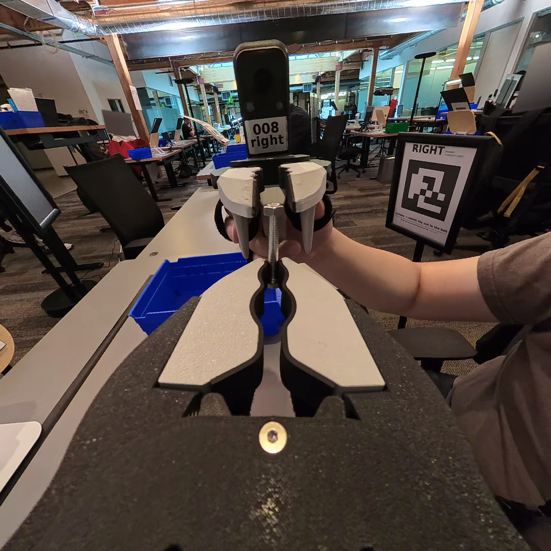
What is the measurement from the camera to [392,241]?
226.9cm

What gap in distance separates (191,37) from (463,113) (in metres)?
5.493

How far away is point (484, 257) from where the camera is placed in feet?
1.020

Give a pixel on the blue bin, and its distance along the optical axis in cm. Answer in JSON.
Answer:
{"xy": [190, 286], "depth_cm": 63.6}

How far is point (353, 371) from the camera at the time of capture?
68mm

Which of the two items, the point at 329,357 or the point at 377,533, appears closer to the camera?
the point at 377,533

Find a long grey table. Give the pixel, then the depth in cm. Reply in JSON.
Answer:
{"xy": [89, 343], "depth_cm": 51.6}

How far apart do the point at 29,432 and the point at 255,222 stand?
50.0 cm

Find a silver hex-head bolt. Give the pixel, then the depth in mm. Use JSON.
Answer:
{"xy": [273, 235], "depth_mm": 120}

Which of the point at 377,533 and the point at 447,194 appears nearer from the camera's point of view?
the point at 377,533

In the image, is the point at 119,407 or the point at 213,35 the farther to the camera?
the point at 213,35

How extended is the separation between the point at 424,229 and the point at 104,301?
0.979 meters

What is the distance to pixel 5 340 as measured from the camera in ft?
1.097

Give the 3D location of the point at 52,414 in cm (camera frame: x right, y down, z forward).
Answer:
(-37.4, 23.3, 38.7)

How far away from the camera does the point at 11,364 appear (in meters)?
1.377

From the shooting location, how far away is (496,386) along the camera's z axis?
35.7 centimetres

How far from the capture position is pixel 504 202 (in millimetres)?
1316

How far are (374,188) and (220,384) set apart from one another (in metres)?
4.317

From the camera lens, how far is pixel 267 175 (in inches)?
7.80

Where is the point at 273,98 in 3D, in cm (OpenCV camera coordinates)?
(-0.2, -15.3, 20.0)
